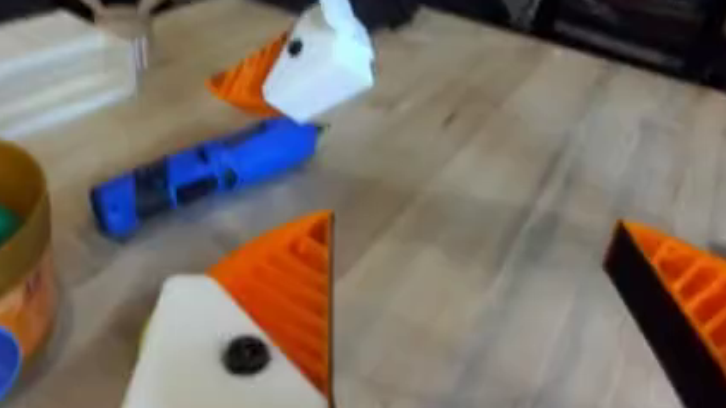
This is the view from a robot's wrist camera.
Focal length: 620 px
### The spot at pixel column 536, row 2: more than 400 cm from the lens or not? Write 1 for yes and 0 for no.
0

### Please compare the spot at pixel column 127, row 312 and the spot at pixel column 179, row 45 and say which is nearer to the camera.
The spot at pixel column 127, row 312.

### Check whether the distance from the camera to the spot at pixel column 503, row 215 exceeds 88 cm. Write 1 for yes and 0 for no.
0

